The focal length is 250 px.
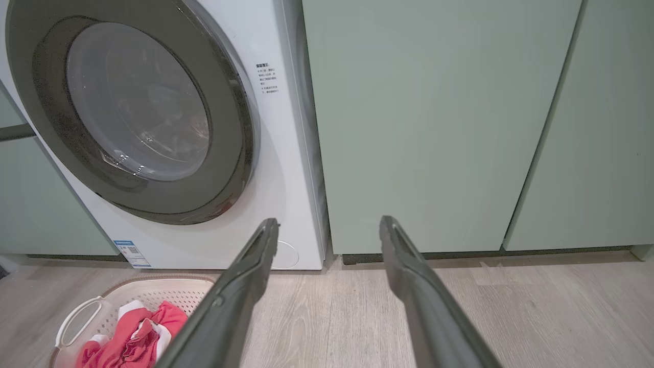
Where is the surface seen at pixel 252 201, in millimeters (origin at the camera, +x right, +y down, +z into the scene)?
(-170, 37, 569)

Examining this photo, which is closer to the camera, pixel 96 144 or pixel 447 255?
pixel 96 144

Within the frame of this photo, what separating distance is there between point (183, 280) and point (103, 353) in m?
0.180

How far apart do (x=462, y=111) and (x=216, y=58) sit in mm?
419

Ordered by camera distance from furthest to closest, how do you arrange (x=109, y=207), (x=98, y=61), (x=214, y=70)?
(x=109, y=207) > (x=98, y=61) > (x=214, y=70)

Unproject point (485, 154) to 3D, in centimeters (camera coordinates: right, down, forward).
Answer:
(30.8, -6.0, 47.9)

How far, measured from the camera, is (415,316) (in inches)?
2.62

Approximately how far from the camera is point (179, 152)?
0.547m

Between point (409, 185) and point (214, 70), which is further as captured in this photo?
point (409, 185)

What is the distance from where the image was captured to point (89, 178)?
0.542 metres

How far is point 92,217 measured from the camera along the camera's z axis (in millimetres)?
658

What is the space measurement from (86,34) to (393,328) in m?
0.839

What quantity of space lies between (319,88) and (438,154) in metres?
0.260

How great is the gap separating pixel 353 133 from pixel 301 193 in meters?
0.174

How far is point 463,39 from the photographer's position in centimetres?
38.1

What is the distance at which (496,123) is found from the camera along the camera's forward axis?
447 millimetres

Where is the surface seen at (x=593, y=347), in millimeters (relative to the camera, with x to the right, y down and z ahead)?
(541, 329, 468)

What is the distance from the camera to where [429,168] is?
1.643ft

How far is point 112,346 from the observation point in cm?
45.7

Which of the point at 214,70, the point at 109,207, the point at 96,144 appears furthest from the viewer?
the point at 109,207

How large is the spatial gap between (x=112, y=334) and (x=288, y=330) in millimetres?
382

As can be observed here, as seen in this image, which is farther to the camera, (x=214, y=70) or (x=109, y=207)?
(x=109, y=207)

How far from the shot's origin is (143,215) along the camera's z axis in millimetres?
573
